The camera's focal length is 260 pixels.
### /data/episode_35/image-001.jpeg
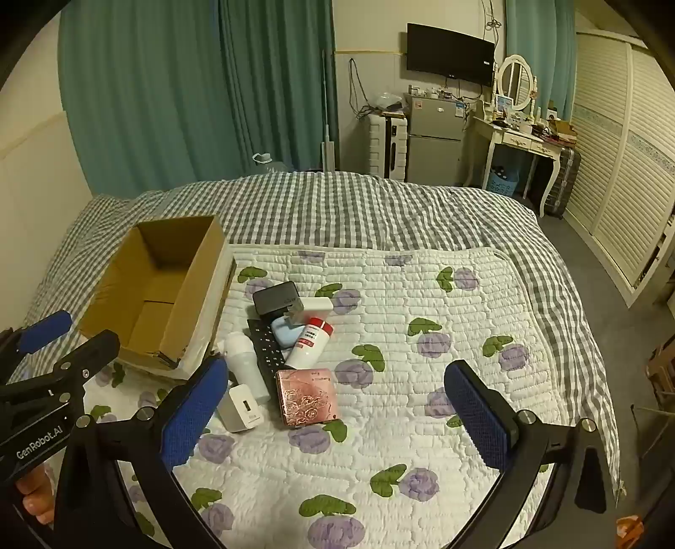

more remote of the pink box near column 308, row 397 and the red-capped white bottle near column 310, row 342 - the red-capped white bottle
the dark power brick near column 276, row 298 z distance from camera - 37.0 cm
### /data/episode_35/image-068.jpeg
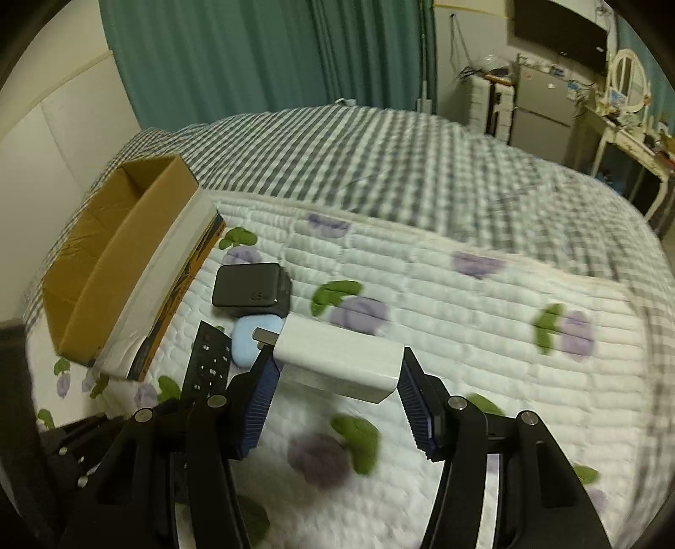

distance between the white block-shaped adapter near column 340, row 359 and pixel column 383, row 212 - 17.4 cm
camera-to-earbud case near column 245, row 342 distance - 20.7 cm
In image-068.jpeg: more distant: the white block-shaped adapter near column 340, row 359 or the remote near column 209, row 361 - the remote
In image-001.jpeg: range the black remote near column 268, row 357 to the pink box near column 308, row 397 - 7.9 cm
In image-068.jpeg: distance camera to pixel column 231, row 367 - 20.4 cm
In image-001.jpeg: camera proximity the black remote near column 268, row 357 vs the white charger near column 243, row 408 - the white charger
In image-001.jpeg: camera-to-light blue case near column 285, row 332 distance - 35.2 cm
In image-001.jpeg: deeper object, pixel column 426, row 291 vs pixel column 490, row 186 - pixel column 490, row 186
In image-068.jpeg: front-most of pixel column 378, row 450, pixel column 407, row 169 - pixel column 378, row 450
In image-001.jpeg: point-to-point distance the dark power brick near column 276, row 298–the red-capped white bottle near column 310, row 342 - 8.9 cm
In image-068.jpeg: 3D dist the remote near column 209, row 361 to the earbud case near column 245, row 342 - 3.6 cm
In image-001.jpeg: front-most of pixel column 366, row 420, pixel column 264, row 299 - pixel column 366, row 420
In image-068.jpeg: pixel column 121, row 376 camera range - 18.1 cm
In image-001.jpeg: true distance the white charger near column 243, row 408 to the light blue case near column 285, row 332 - 12.9 cm
